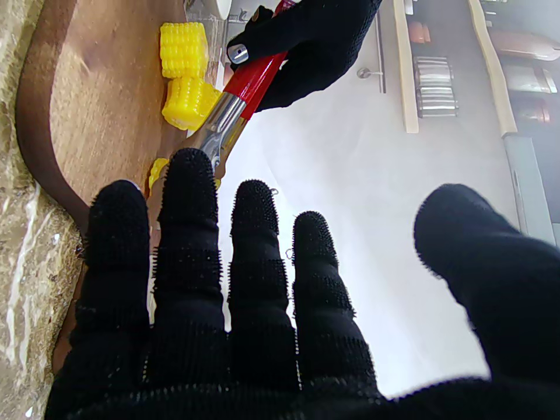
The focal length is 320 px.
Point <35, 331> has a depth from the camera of 151mm.
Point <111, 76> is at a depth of 186mm.
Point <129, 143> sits 218mm from the camera.
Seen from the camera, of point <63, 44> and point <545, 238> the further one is point <545, 238>.
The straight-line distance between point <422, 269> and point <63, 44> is 642mm.
